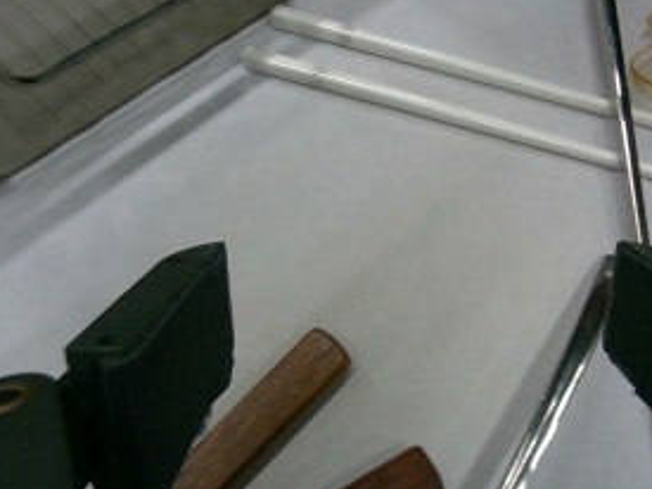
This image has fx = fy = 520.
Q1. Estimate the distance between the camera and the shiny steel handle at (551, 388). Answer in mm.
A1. 160

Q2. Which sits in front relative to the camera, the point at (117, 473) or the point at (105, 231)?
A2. point at (117, 473)

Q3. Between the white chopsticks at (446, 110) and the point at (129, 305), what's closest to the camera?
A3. point at (129, 305)

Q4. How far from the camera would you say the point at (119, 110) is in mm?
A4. 199

